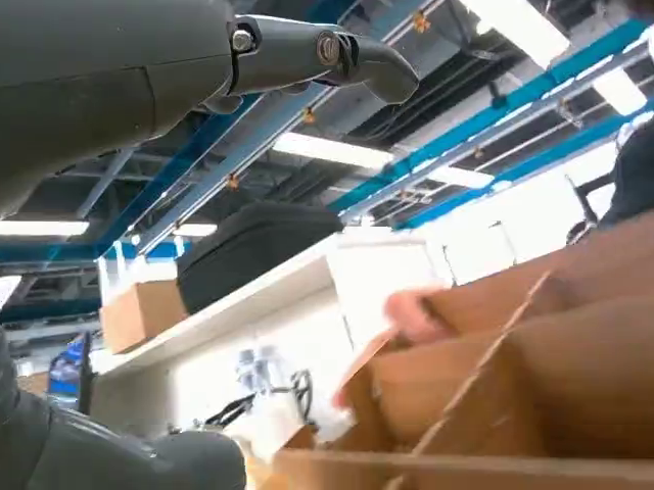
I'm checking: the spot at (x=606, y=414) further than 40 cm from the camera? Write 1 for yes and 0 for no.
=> 0
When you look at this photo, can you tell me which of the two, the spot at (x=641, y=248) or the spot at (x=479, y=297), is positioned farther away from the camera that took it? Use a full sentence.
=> Of the spot at (x=641, y=248) and the spot at (x=479, y=297), the more remote from the camera is the spot at (x=479, y=297).
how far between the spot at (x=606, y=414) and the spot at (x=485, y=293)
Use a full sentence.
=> The distance separating the spot at (x=606, y=414) and the spot at (x=485, y=293) is roughly 9.8 cm.
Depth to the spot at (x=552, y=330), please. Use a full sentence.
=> Seen from the camera, the spot at (x=552, y=330) lies at a depth of 18.8 cm.
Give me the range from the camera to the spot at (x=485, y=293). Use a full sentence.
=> The picture puts the spot at (x=485, y=293) at a depth of 26.7 cm.
